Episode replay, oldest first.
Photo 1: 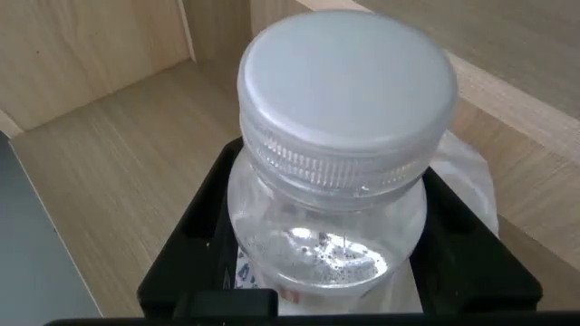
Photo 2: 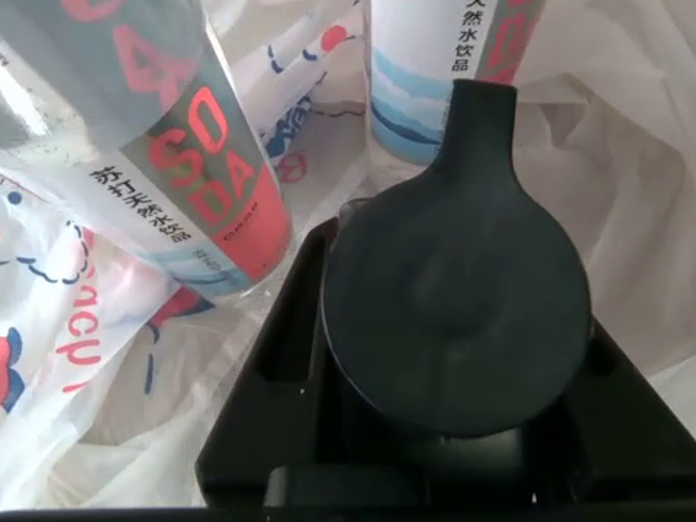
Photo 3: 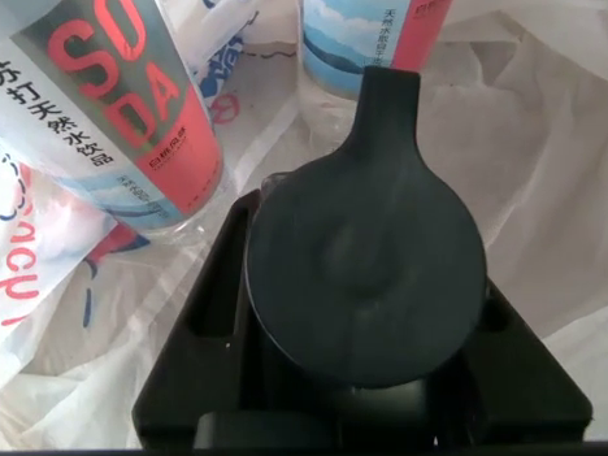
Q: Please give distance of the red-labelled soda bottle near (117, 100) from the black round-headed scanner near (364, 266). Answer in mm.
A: 64
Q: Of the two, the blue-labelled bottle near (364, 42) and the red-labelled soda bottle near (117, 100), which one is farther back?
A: blue-labelled bottle
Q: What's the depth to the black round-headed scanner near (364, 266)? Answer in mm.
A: 66
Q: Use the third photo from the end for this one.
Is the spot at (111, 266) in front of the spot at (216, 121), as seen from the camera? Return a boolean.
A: true
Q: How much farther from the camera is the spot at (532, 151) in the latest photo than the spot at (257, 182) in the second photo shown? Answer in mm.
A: 69
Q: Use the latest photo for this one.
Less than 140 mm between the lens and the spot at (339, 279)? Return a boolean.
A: true
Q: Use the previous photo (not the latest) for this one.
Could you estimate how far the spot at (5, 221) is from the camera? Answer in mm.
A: 181
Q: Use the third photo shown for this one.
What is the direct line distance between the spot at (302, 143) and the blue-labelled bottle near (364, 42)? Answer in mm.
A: 76
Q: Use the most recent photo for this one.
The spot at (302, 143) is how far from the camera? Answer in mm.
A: 213
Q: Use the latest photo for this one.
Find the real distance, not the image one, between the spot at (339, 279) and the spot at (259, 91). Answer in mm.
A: 174
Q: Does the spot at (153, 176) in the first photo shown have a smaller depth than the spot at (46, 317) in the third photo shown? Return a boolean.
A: false
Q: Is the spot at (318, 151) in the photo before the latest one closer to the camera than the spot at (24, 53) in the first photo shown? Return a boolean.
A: true
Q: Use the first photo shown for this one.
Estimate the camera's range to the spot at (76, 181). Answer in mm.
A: 399
